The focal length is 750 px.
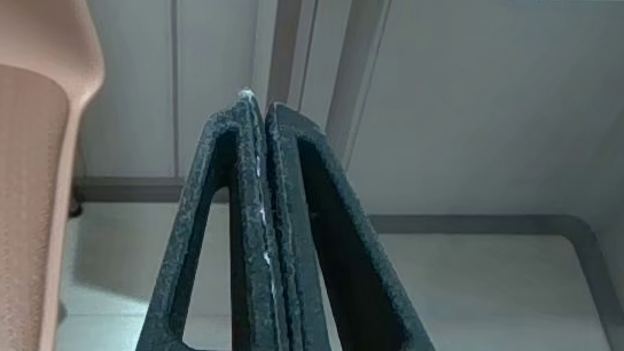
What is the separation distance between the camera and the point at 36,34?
1.771 feet

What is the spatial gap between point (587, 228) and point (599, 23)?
0.37 metres

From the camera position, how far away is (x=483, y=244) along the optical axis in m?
1.09

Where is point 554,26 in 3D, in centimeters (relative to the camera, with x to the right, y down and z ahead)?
(24.6, -15.4, 80.9)

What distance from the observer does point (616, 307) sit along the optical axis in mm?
1028

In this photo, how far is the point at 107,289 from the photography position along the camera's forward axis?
955mm

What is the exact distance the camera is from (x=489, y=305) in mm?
1031

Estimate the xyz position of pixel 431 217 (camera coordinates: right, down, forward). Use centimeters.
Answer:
(16.2, 5.7, 107.9)

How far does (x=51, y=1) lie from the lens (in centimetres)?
52.7

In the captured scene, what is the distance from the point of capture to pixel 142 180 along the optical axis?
102.4 cm

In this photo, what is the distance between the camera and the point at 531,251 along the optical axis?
1077 mm

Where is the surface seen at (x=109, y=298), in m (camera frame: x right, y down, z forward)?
(-0.264, 0.161, 0.949)

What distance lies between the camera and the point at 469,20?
80.3cm
